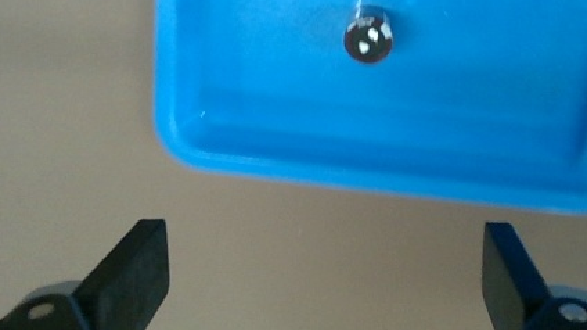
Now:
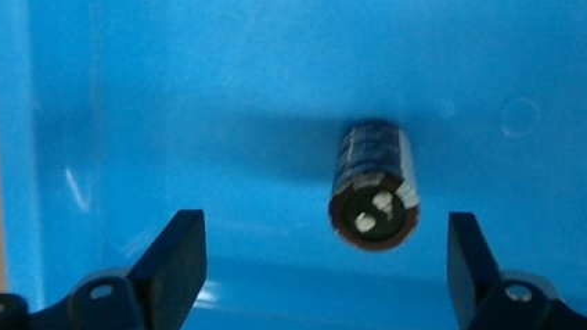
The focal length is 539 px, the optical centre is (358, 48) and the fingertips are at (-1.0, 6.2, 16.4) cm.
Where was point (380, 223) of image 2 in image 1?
[371, 47]
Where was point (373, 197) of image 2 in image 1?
[368, 31]
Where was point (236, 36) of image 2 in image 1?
out of view
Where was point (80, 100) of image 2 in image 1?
out of view
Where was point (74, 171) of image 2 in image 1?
[194, 33]
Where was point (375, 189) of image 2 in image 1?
[369, 26]
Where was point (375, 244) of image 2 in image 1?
[368, 59]
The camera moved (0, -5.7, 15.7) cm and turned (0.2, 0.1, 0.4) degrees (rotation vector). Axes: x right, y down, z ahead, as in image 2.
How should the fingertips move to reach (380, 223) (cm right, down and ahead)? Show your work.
Match in image 1: (371, 47)
Lens distortion: small
Corrected for the turn = (371, 47) rotated by (-0.2, -0.1, -0.4) degrees = (370, 49)
Shift in y = 49 - 223 = -174 px
Pixels from centre = 49 - 48 = 1 px
Depth = (focal length * move down - pixels from centre * move ahead) / shift = (539 * (-5.7) - 1 * 15.7) / (-174) = (-3072.3 - 15.7) / (-174) = -3088 / (-174) = 17.7 cm
Right of the camera = (x - centre x) * depth / focal length = (380 - 358) * 17.7 / 539 = 0.7 cm
Down from the camera = (y - centre y) * depth / focal length = (223 - 48) * 17.7 / 539 = 5.7 cm
Offset = (right, down, depth) - fingertips = (0.7, 5.7, 17.7) - (-1.0, 6.2, 16.4) = (1.7, -0.5, 1.3) cm
Between the fingers? maybe
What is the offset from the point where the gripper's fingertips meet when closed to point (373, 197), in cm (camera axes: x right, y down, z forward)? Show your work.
Match in image 1: (368, 31)
Lens distortion: small
Corrected for the turn = (368, 31) rotated by (-0.2, -0.1, -0.4) degrees = (367, 33)
Shift in y = 33 - 197 = -164 px
Pixels from centre = 33 - 48 = -15 px
Depth = (focal length * move down - pixels from centre * move ahead) / shift = (539 * (-5.7) - (-15) * 15.7) / (-164) = (-3072.3 - (-235.5)) / (-164) = -2836.8 / (-164) = 17.3 cm
Right of the camera = (x - centre x) * depth / focal length = (373 - 358) * 17.3 / 539 = 0.5 cm
Down from the camera = (y - centre y) * depth / focal length = (197 - 48) * 17.3 / 539 = 4.8 cm
Offset = (right, down, depth) - fingertips = (0.5, 4.8, 17.3) - (-1.0, 6.2, 16.4) = (1.5, -1.4, 0.9) cm
Between the fingers? maybe
